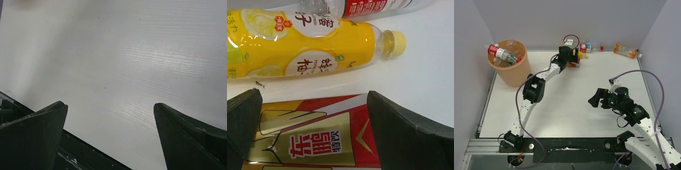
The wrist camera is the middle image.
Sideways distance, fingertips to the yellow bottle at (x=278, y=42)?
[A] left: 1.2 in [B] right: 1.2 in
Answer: [A] left: 1.2 in
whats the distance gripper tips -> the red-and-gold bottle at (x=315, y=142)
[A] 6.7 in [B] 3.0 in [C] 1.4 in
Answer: [C] 1.4 in
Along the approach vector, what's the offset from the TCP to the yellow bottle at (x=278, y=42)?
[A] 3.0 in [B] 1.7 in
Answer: [B] 1.7 in
